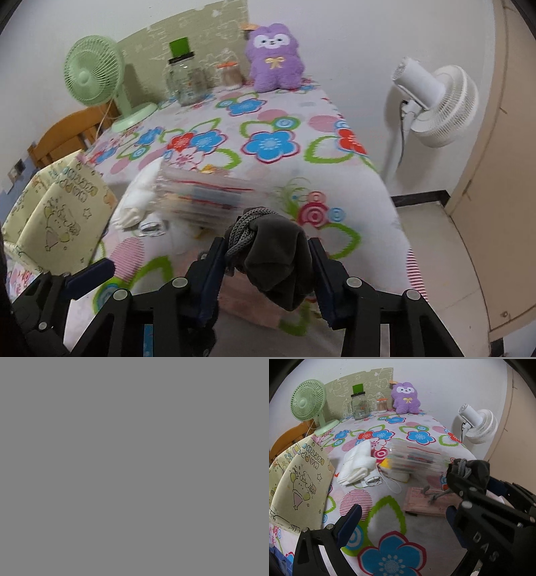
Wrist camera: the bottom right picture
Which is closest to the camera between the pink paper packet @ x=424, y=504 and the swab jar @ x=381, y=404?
pink paper packet

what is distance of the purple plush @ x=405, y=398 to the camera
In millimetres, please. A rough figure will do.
390

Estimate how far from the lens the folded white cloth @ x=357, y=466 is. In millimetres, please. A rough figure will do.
143

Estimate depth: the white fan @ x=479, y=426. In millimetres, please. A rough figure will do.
458

